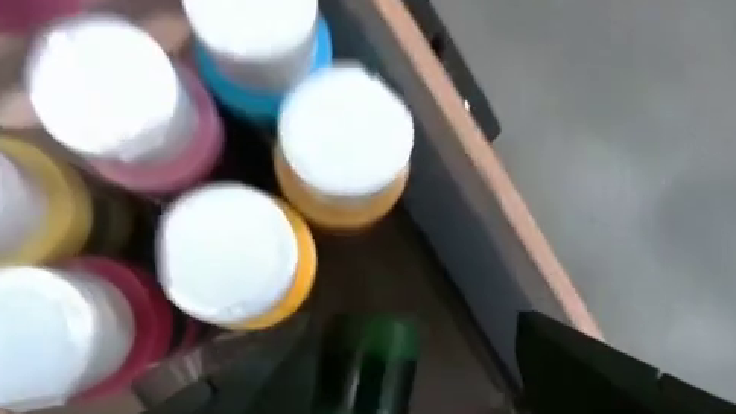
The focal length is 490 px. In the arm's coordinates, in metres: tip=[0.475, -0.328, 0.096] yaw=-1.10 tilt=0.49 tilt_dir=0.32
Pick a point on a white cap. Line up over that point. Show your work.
White cap: pixel (227, 239)
Where the gripper would land: (386, 322)
Error right in the image ≈ -0.041 m
Error up in the image ≈ 0.018 m
Image right, in the arm's axes = (cos(yaw), sin(yaw)) = (cos(-1.10), sin(-1.10)) = (0.454, -0.891)
Image up, in the arm's axes = (-sin(yaw), cos(yaw)) = (0.891, 0.454)
Move = error right × image right + error up × image up = -0.041 × (0.454, -0.891) + 0.018 × (0.891, 0.454) = (-0.003, 0.045) m
New position = tip + move = (0.475, -0.328) + (-0.003, 0.045) = (0.472, -0.283) m
Distance to move = √((-0.003)² + 0.045²) = 0.045 m
Lined up already (within 0.02 m)? 0.045 ≥ 0.02, so no
